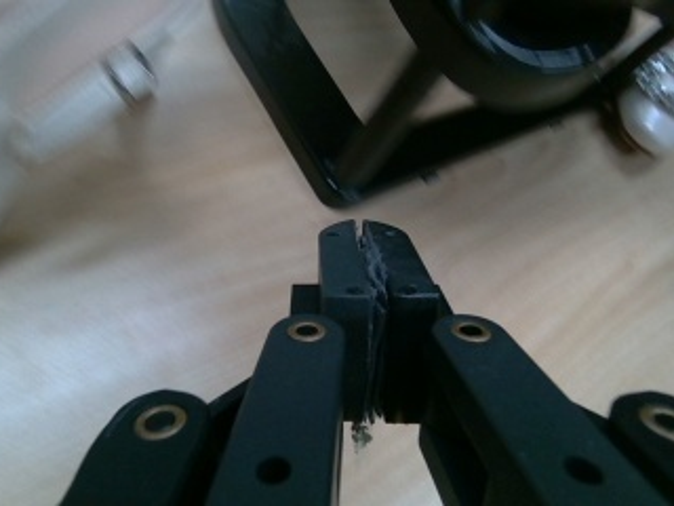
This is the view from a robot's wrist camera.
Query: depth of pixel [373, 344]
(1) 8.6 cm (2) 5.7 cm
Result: 1
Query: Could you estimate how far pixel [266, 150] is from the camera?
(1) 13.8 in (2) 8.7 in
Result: 2
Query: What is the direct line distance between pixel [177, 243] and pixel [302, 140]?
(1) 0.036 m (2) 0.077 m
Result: 2
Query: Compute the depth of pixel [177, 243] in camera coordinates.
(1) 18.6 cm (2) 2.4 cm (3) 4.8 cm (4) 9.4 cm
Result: 1
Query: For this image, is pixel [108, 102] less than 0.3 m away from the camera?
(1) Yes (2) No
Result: 1
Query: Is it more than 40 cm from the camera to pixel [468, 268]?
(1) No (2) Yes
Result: 1
